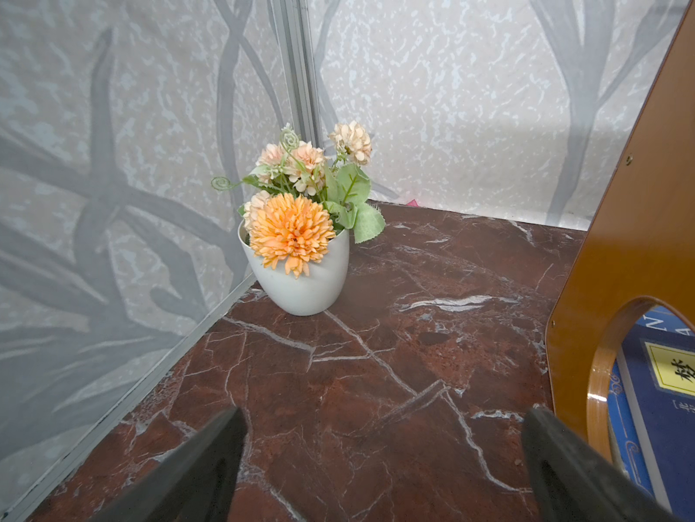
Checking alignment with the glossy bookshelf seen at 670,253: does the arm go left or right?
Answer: Right.
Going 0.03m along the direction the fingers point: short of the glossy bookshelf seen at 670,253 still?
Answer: Yes.
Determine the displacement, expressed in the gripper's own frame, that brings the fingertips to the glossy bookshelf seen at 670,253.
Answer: 0.121m to the right, 0.035m up, 0.048m forward.
